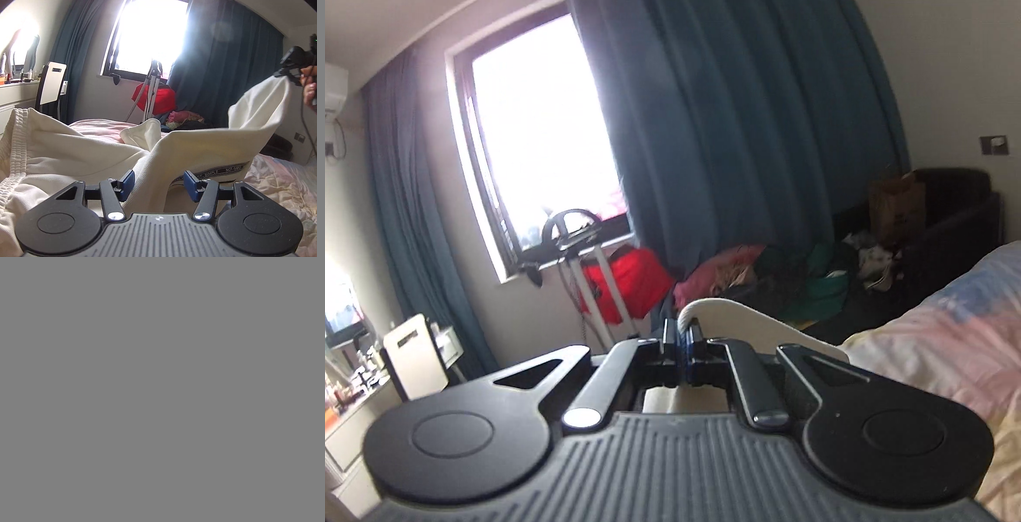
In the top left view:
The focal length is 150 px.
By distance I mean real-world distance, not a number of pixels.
(1) The spot at 194,106 and the spot at 281,179: distance?
Solution: approx. 1.25 meters
(2) Say how far the cream sweatshirt near 83,150 is from the bed near 277,184.
Solution: approx. 0.73 meters
(3) what depth is the bed near 277,184 at
Solution: approx. 0.47 meters
